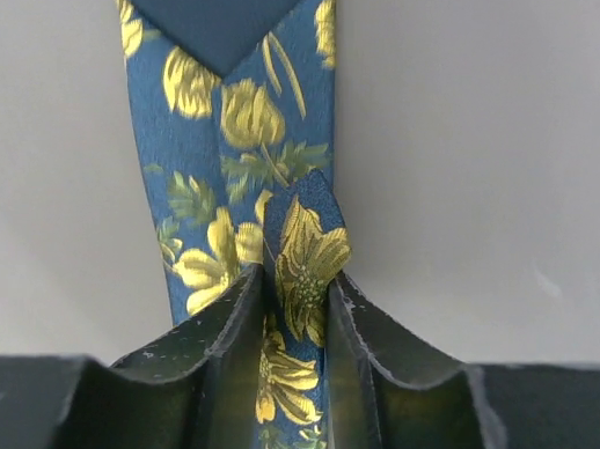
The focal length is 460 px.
Input: Determine whether the point at (x=294, y=60) is positioned at a distance of less than 30 cm from the camera. Return JSON.
Output: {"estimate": true}
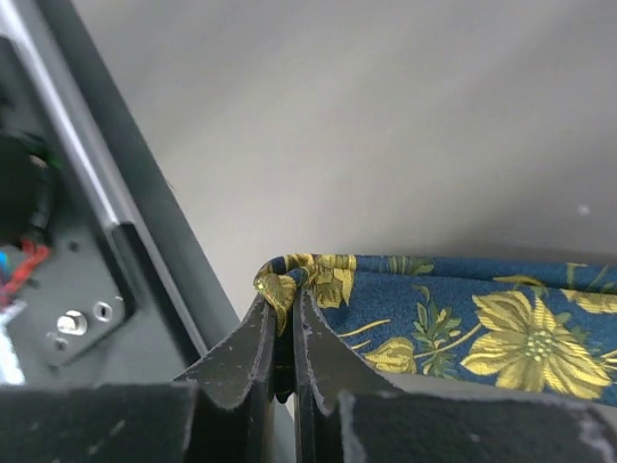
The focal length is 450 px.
Input: Determine whether the point at (x=337, y=243) is positioned at a distance of less than 13 cm from the camera. Return JSON.
Output: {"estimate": false}
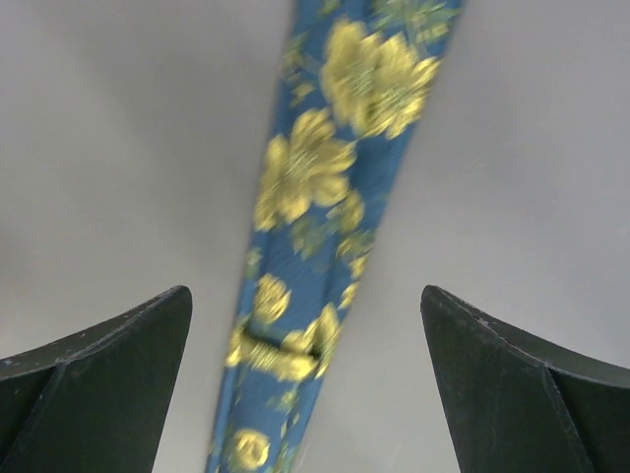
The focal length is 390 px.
Input: Determine whether the point at (x=465, y=443) is positioned at a distance of less than 7.5 cm from the camera. Return JSON.
Output: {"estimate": false}
